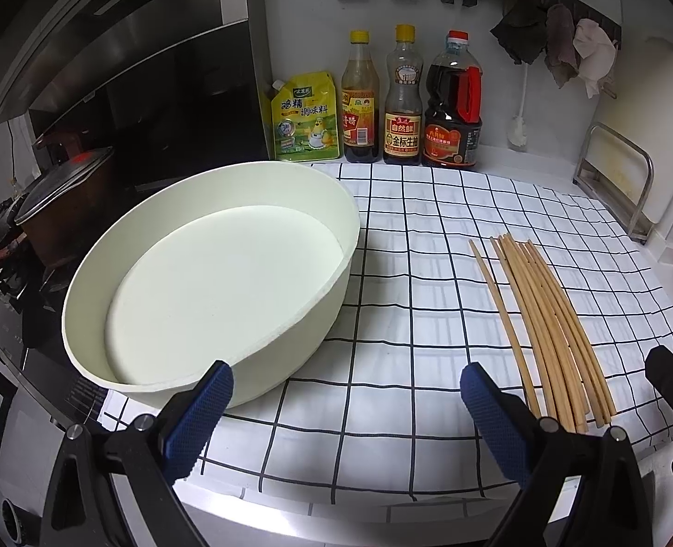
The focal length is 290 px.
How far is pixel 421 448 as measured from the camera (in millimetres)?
154

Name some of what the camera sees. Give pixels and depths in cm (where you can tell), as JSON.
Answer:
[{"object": "yellow seasoning pouch", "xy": [306, 116], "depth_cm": 48.0}, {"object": "large empty white basin", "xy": [219, 279], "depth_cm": 25.7}, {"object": "lid", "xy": [60, 177]}]

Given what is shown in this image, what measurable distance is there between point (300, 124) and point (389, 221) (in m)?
0.292

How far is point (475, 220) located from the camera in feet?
1.120

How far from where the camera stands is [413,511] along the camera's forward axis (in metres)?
0.120

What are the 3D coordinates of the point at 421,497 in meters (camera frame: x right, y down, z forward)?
(0.051, 0.135, 0.127)

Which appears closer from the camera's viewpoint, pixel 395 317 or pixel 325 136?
pixel 395 317

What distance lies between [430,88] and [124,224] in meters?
0.484

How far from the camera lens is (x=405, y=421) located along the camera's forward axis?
0.171m

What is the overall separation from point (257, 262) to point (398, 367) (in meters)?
0.162

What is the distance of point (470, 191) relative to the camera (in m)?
0.386

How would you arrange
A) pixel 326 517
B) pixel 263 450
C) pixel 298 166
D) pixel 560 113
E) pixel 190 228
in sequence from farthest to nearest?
pixel 560 113 → pixel 190 228 → pixel 298 166 → pixel 263 450 → pixel 326 517

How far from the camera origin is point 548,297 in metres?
0.239

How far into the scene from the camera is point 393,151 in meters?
0.458

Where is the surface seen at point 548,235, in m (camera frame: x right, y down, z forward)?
(0.296, -0.056, 0.317)

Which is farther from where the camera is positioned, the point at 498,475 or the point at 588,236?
the point at 588,236

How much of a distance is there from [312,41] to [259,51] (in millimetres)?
101

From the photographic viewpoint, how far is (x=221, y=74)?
1.249 ft
